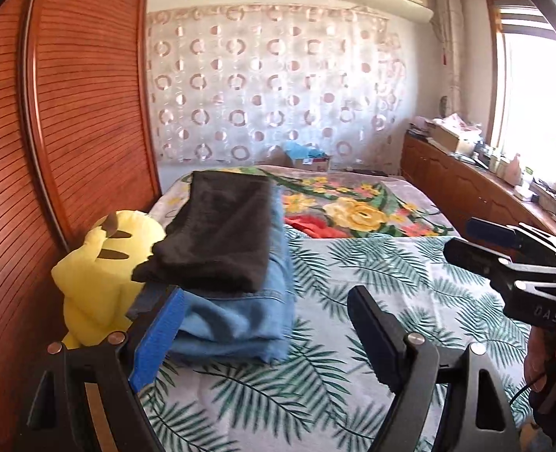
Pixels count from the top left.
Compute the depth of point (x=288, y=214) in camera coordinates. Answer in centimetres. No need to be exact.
108 cm.
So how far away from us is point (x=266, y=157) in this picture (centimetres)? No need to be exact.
207 cm.
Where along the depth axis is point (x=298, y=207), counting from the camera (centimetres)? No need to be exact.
113 cm.
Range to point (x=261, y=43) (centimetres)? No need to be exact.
153 cm.
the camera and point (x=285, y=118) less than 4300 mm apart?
Yes.
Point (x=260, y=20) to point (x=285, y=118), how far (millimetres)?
909 mm.
